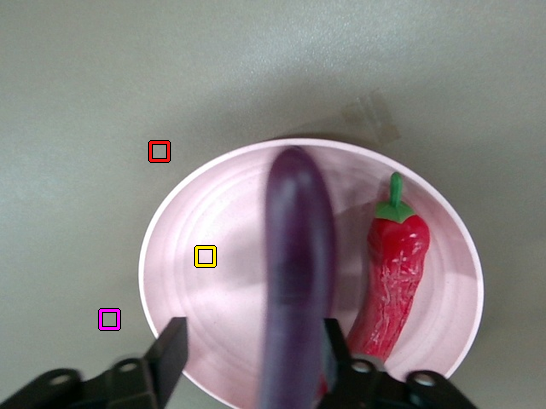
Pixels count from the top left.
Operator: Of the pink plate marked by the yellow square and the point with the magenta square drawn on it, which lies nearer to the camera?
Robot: pink plate marked by the yellow square
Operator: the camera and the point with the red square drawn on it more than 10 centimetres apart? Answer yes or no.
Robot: yes
